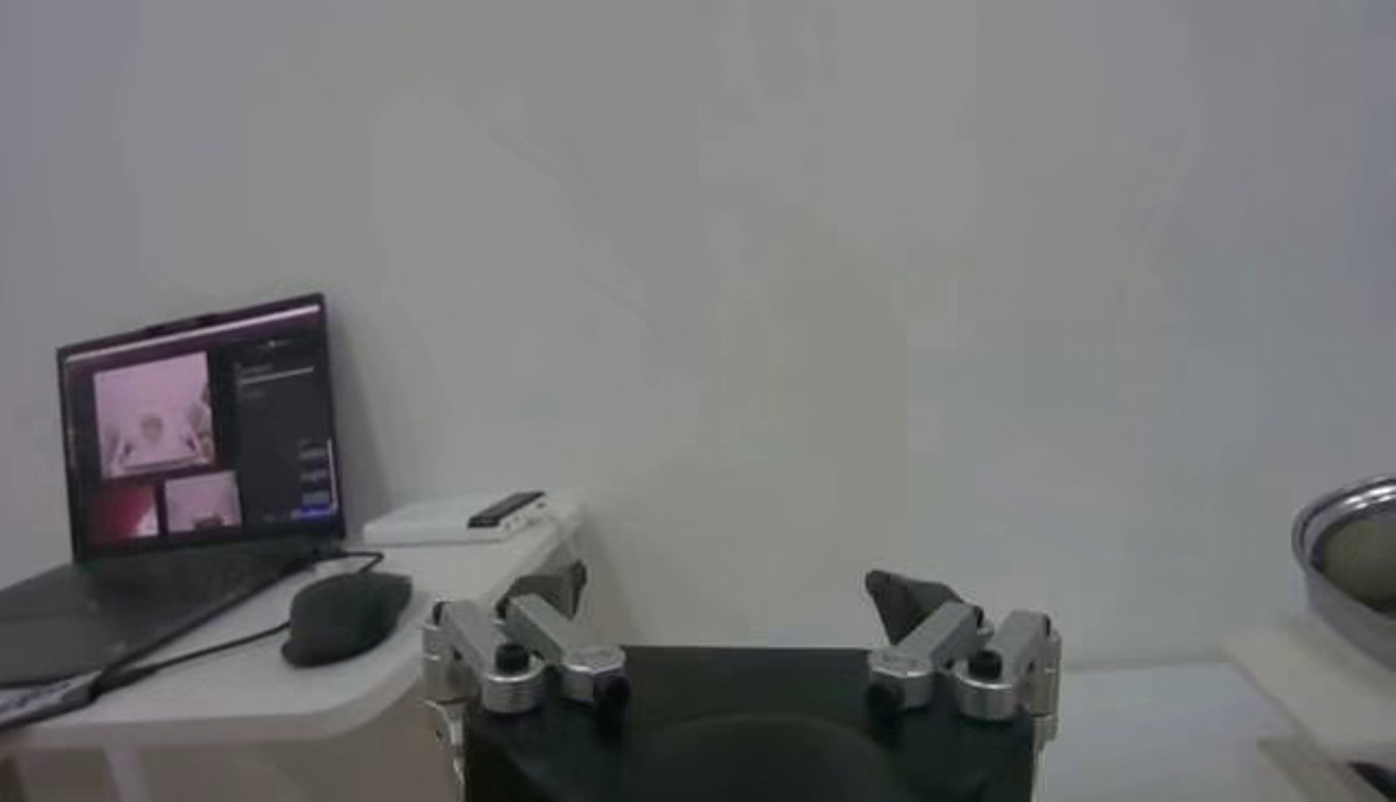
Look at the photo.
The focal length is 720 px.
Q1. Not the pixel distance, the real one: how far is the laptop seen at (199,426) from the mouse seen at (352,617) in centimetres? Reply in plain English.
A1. The segment joining the laptop and the mouse has a length of 45 cm.

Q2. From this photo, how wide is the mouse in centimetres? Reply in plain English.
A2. Width-wise, the mouse comes in at 8 cm.

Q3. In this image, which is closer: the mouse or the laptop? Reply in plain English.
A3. Looking at the mouse and the laptop, the camera sits closer to the mouse.

